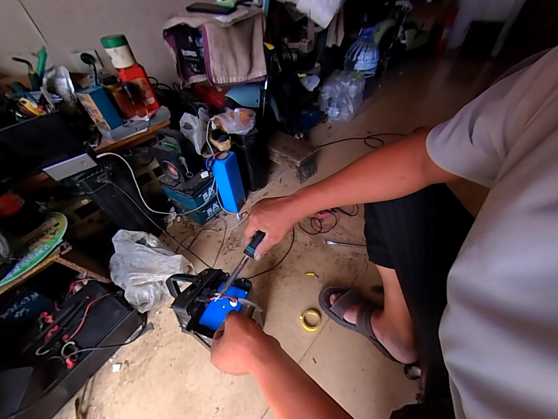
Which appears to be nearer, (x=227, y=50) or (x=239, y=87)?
(x=227, y=50)

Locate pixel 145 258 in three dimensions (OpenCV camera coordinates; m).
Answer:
(-0.407, 0.149, 0.714)

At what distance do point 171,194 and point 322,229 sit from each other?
654 millimetres

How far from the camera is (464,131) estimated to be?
0.949 ft

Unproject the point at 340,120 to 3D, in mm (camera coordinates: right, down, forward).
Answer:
(458, -655, 1735)

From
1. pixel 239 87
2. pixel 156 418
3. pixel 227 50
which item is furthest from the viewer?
pixel 239 87

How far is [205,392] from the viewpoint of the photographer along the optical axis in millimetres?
633

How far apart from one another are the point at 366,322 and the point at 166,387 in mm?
584

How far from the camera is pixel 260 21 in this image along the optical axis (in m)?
0.931

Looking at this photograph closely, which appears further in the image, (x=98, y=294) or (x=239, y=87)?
(x=239, y=87)

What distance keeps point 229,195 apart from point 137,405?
73.2 centimetres

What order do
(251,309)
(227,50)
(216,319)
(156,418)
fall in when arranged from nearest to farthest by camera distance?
(251,309)
(216,319)
(156,418)
(227,50)

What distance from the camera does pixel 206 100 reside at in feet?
4.469

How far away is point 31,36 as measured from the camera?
32.97 inches

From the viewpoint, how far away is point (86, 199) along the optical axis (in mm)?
856

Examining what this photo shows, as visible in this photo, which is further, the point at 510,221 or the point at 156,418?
the point at 156,418

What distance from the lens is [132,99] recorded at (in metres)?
0.863

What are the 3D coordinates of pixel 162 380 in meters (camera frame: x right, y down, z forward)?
(-0.329, 0.481, 0.661)

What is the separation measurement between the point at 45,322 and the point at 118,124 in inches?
26.03

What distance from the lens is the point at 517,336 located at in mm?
174

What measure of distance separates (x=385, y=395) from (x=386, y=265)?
378mm

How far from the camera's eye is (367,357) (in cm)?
66.8

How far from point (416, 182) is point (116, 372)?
0.914m
